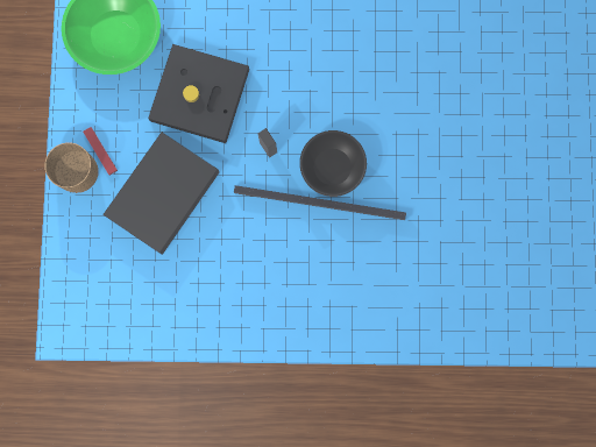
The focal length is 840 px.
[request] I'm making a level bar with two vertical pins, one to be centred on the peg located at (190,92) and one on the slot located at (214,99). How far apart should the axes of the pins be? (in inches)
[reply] 1 inch
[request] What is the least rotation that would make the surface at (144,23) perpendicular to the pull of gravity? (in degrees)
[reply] 36°
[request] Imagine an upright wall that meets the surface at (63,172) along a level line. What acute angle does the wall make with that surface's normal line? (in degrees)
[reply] 0°
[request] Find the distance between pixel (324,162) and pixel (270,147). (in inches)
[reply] 3 inches
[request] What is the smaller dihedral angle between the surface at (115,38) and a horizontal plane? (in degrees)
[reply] 0°
